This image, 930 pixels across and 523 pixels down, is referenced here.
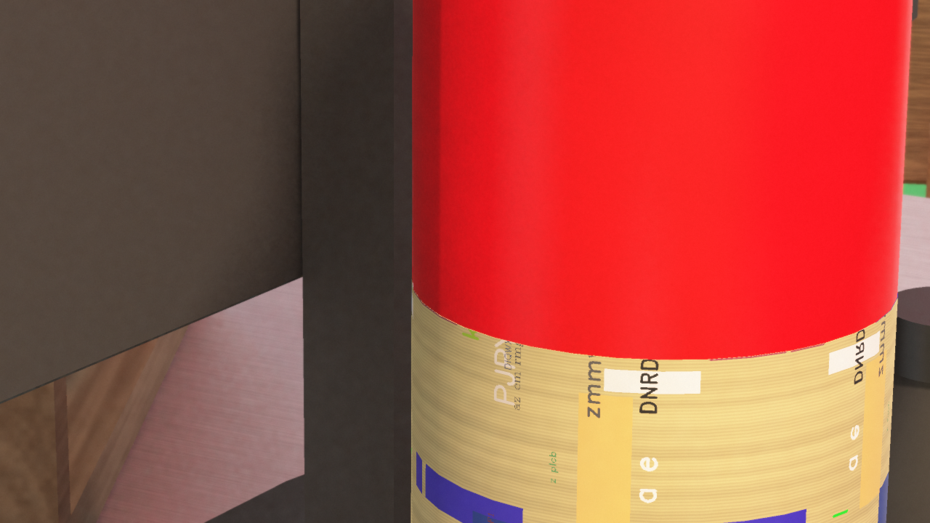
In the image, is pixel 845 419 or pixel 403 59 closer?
pixel 845 419

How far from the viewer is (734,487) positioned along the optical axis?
52.0 cm

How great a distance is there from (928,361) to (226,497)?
0.901 ft

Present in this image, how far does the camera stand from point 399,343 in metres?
0.679

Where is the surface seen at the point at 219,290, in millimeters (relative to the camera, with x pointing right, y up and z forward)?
(-53, -6, 663)

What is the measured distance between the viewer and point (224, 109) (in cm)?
65.4

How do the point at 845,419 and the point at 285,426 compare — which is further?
the point at 285,426

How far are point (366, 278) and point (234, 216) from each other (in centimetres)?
3.4

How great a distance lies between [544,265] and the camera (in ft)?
1.680

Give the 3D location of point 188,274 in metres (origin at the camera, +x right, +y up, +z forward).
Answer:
(-0.059, -0.003, 0.653)

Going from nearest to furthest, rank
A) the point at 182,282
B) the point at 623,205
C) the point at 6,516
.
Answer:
the point at 623,205 < the point at 182,282 < the point at 6,516

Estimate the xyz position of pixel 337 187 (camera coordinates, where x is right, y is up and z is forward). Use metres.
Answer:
(-0.028, 0.017, 0.675)

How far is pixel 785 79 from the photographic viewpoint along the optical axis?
0.501 metres

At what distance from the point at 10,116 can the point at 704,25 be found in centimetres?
16.3

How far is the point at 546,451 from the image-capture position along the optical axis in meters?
0.521

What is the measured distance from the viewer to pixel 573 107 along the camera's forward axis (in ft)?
1.646

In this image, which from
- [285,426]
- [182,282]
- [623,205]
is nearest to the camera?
[623,205]

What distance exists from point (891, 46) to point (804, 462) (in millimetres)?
73

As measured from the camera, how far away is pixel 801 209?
510mm

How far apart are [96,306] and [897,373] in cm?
17.5

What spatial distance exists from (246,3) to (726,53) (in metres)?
0.182

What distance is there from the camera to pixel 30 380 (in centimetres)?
61.4
